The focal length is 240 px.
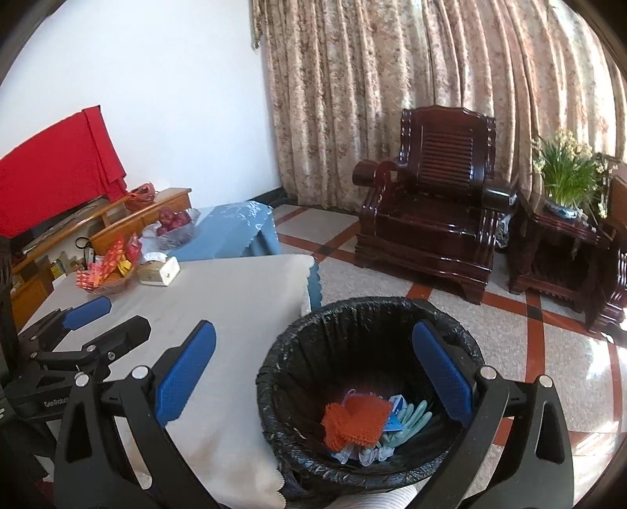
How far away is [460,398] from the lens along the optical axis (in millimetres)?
64

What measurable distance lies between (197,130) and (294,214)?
1273 mm

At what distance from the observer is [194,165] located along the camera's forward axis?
1876mm

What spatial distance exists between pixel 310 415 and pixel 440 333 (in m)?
0.28

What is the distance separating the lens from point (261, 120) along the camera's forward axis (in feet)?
7.60

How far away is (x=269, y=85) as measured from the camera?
2123 mm

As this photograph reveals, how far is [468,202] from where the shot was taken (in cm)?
132.6

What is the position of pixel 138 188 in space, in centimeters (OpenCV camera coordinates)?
(-121.0, -47.1, 128.2)

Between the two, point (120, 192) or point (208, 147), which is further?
point (208, 147)

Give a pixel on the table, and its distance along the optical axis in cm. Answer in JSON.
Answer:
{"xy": [235, 298], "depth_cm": 53.1}

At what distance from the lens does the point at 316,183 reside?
237.6 cm

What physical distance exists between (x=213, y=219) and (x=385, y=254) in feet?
3.00

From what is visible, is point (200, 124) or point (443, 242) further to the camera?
point (200, 124)

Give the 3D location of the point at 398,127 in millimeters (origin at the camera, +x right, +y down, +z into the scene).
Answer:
(657, -1014, 1613)

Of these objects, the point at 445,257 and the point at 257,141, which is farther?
the point at 257,141

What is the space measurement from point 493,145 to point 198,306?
5.659ft

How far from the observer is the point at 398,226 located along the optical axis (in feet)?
3.88

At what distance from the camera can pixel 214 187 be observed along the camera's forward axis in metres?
2.13
